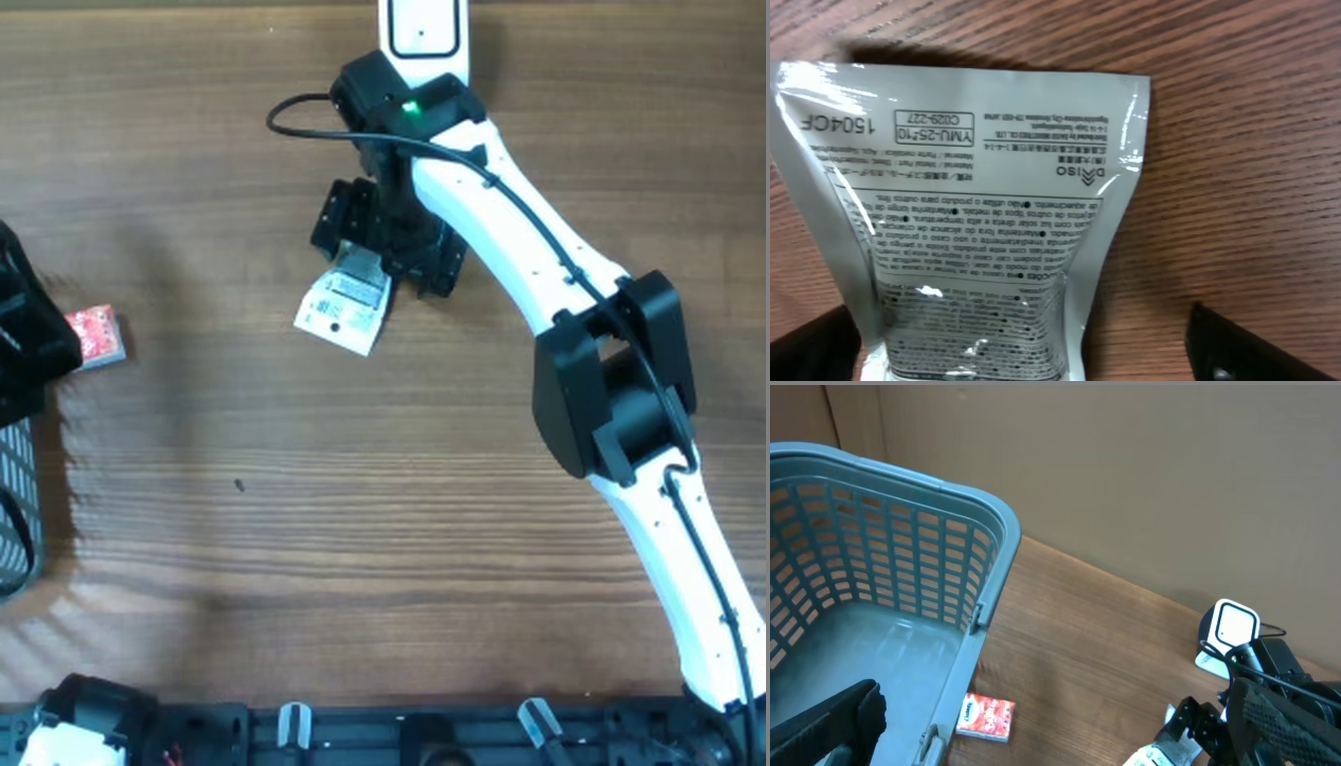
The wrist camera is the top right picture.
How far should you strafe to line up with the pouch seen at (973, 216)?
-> left: 1.0 cm
